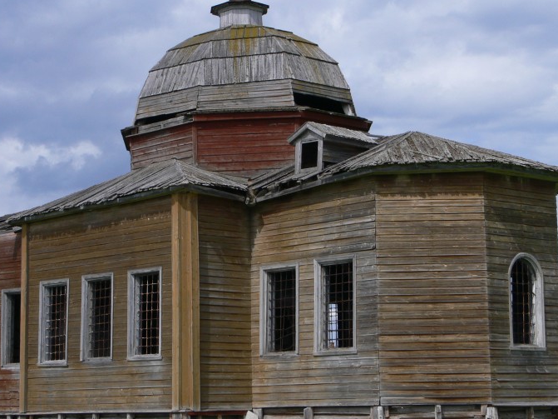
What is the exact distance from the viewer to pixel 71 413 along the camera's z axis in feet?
81.8

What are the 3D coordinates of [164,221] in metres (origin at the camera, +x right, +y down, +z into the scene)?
(-2.56, 0.28, 23.40)

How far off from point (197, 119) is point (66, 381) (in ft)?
24.1

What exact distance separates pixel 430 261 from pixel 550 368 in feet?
11.8

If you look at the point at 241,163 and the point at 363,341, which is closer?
the point at 363,341

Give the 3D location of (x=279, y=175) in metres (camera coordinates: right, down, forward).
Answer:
(0.00, -0.81, 24.99)

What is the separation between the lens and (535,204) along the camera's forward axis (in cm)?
2256

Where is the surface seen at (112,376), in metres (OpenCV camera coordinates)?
(-3.84, 3.85, 24.22)

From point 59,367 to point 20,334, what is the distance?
2.48 m

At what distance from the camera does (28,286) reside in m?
26.6

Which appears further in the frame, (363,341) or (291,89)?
(291,89)

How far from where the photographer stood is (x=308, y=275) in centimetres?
2270

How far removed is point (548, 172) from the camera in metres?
22.4

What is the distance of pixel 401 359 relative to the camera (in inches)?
825

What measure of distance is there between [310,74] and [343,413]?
1007cm

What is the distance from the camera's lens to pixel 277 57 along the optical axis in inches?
1098

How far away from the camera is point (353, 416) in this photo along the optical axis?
2139cm

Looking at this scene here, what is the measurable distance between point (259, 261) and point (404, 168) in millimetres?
4438

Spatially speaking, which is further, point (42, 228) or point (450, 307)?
point (42, 228)

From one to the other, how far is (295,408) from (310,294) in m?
2.45

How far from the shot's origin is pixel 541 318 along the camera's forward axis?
22272mm
